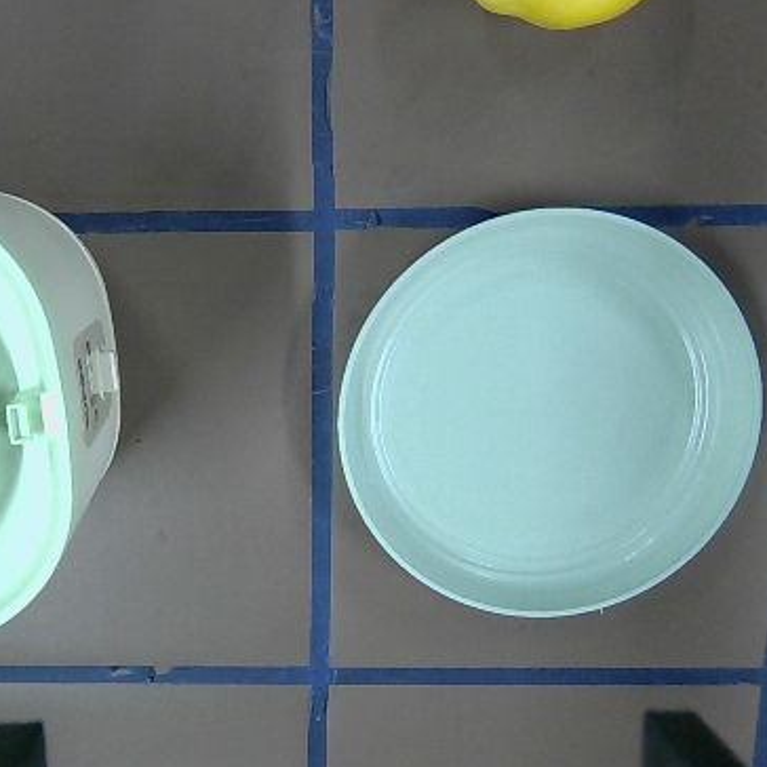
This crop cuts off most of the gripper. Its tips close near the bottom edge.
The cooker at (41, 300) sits 8.1 inches from the gripper's fingertips.
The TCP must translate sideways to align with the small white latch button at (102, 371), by 3.2 inches to the left.
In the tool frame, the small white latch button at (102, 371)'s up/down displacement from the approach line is 1.6 inches up.
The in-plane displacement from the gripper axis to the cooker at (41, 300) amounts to 3.4 inches to the left and 2.8 inches up.
